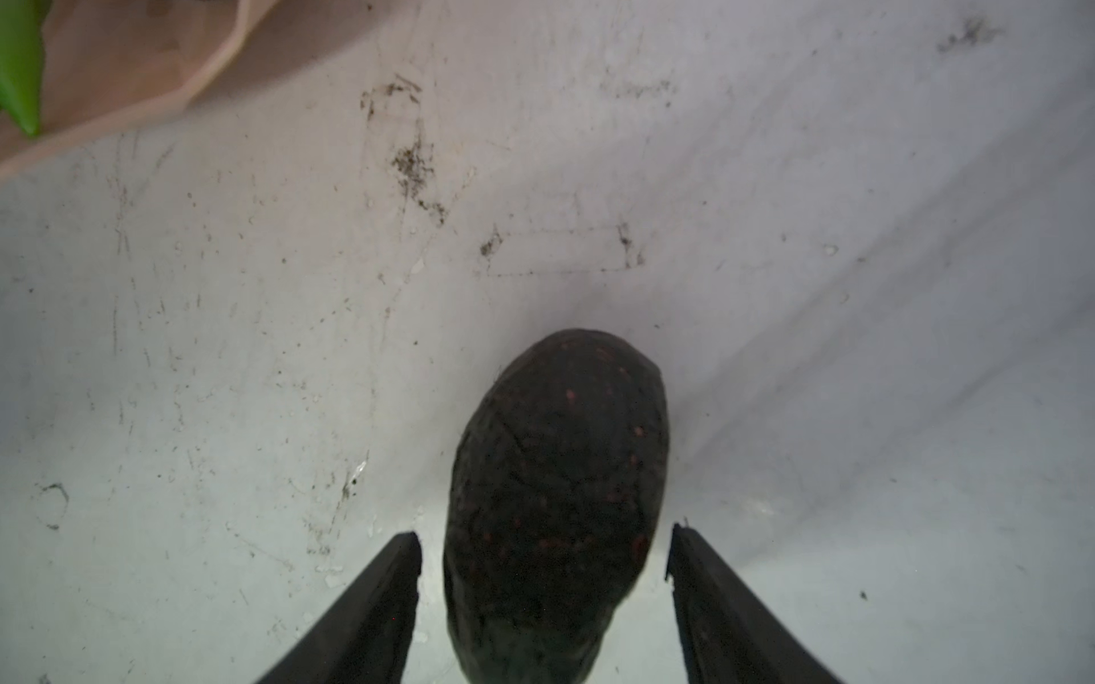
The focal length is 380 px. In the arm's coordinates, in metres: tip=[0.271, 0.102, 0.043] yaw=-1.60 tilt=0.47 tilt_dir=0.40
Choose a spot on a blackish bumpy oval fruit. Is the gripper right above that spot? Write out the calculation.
Blackish bumpy oval fruit: pixel (564, 445)
Where the gripper would land: (542, 554)
Gap right in the picture: about 0.006 m
Gap up in the picture: about 0.027 m
Picture right, in the arm's axes = (cos(yaw), sin(yaw)) = (cos(-1.60), sin(-1.60)) = (-0.029, -1.000)
Picture up, in the arm's axes = (-sin(yaw), cos(yaw)) = (1.000, -0.029)
Move = gap right * picture right + gap up * picture up = 0.006 * (-0.029, -1.000) + 0.027 * (1.000, -0.029) = (0.027, -0.007) m
Target = tip + move = (0.271, 0.102) + (0.027, -0.007) = (0.298, 0.095) m
Distance to move = sqrt(0.027^2 + (-0.007)^2) = 0.028 m
Lined up (within 0.02 m)? 0.028 >= 0.02, so no
